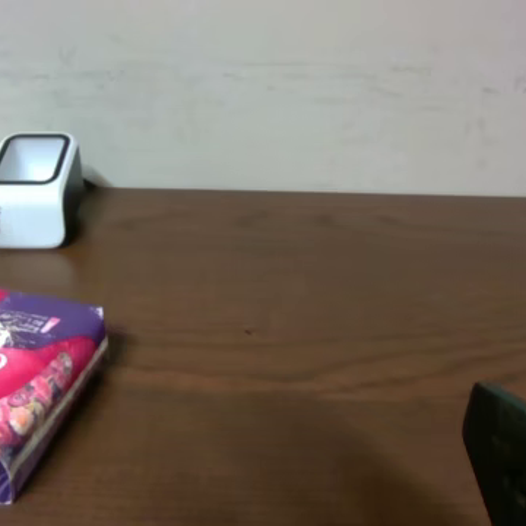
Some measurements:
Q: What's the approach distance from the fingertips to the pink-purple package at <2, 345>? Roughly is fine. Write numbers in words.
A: one hundred fifty-one millimetres
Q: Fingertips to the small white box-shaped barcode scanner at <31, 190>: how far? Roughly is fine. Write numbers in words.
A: four hundred twenty-one millimetres
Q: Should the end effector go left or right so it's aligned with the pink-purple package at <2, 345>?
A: left
